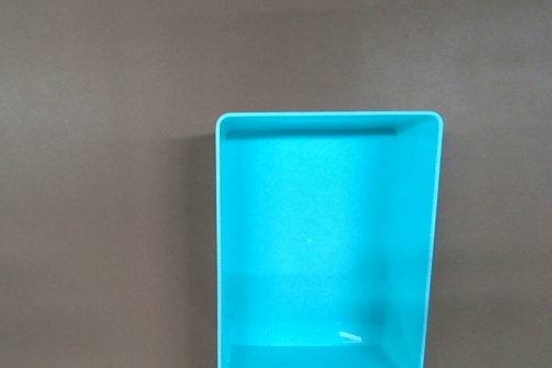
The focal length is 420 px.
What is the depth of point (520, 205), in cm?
54.7
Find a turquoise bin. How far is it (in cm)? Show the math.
Position in the image: (327, 194)
Edge pixels: (218, 250), (432, 250)
Size in the image = 432 - 218 = 214 px
True size ≈ 25.6 cm
Depth = focal length * true size / size in the image = 420 * 25.6 / 214 = 50.2 cm
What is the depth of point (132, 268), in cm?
57.8
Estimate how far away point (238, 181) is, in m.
0.551
